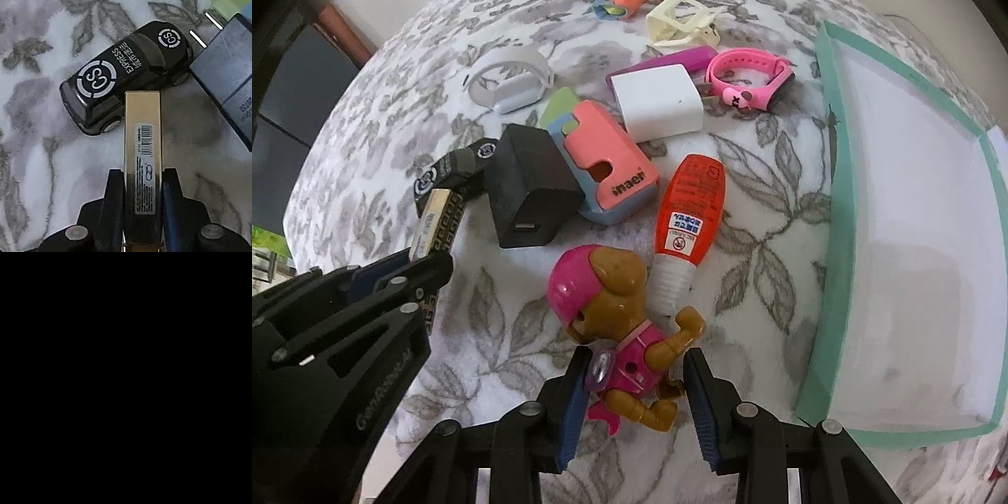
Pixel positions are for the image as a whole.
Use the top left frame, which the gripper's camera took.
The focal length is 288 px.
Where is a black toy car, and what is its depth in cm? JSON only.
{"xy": [126, 75], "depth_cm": 13.1}
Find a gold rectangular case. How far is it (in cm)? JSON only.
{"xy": [141, 139], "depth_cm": 11.6}
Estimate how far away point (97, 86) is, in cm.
13.1
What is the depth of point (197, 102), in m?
0.15
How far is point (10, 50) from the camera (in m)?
0.17
